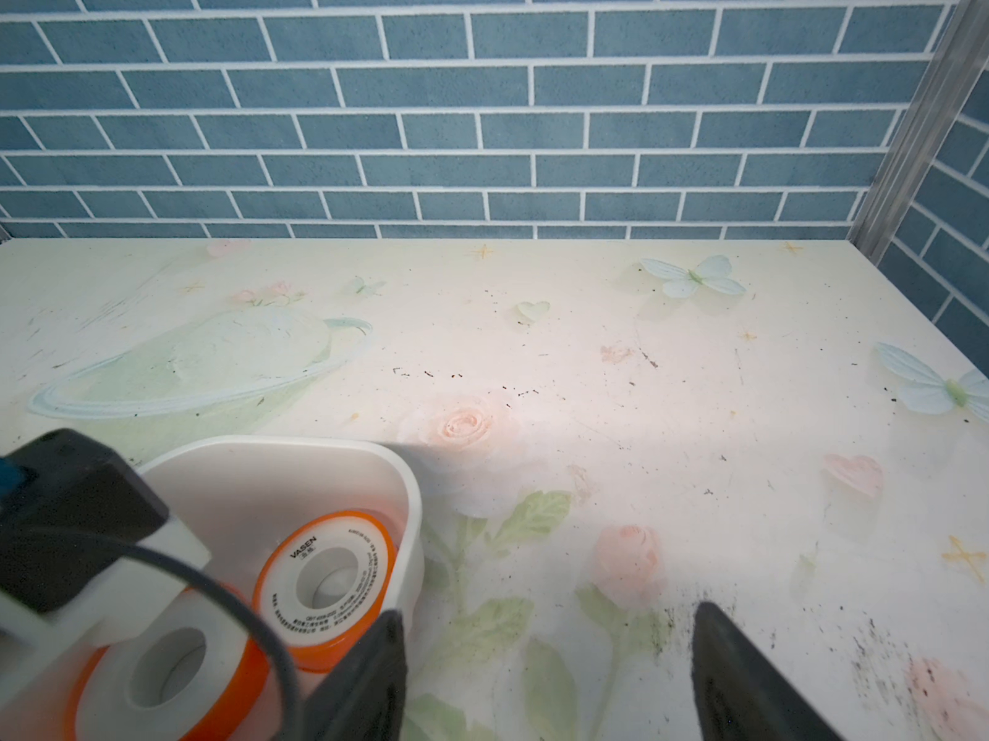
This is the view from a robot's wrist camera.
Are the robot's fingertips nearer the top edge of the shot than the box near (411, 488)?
No.

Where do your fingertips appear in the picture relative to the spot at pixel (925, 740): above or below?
Above.

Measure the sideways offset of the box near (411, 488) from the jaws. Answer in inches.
2.6 in to the left.

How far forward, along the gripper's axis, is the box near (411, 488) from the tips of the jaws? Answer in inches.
4.1 in.

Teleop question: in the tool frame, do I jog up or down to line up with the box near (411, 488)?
Down.

